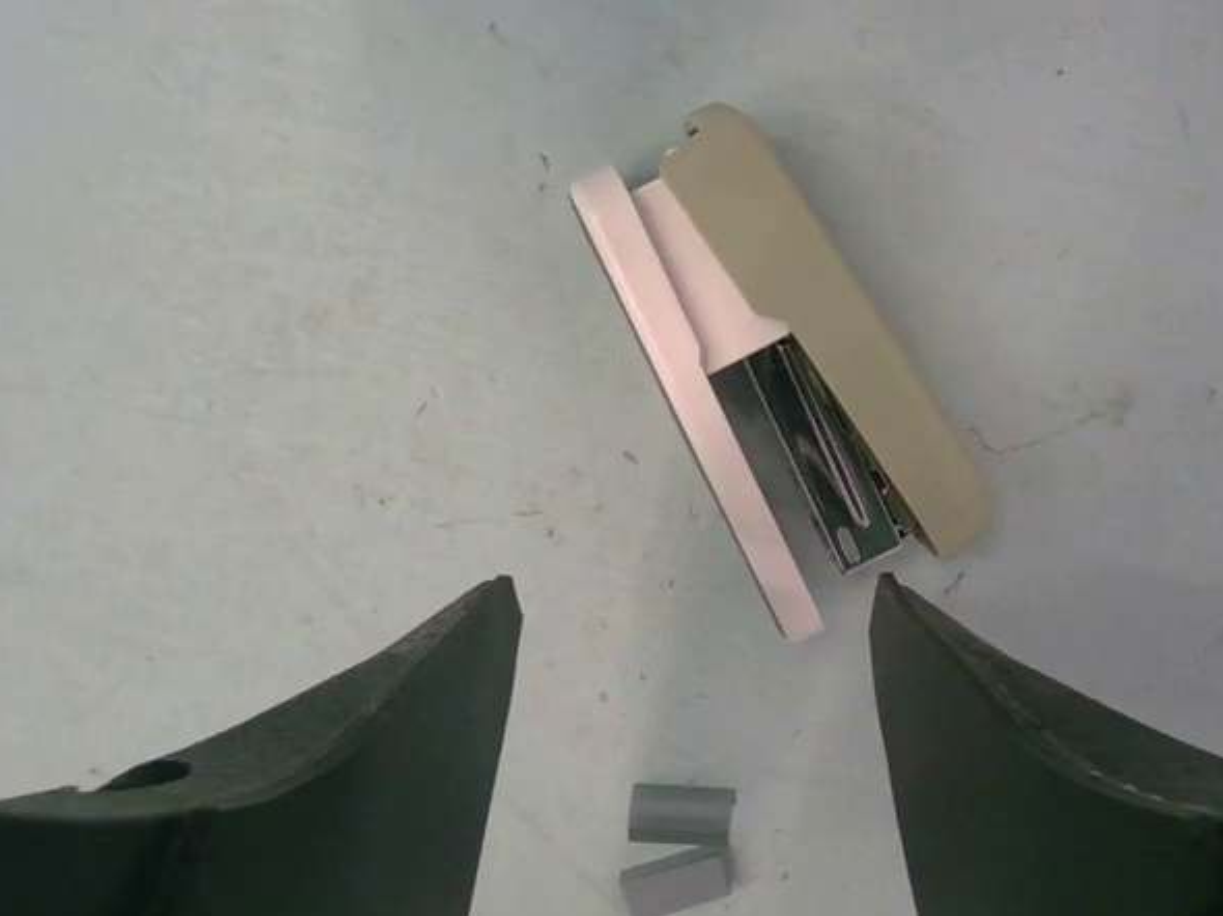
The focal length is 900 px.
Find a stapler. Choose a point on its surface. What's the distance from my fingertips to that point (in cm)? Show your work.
Where the fingertips would meet: pixel (690, 599), depth ≈ 14.9 cm
Stapler: pixel (738, 289), depth ≈ 16.7 cm
Ahead = object depth - fingertip depth = 16.7 - 14.9 = 1.8 cm
Right of the fingertips ≈ 0.9 cm
Down from the fingertips ≈ -5.6 cm
Straight-line distance = sqrt(ahead^2 + right^2 + down^2) = sqrt(1.8^2 + 0.9^2 + (-5.6)^2) = 6.0 cm
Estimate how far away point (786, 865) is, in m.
0.234
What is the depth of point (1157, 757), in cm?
7.8
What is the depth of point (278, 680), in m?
0.208
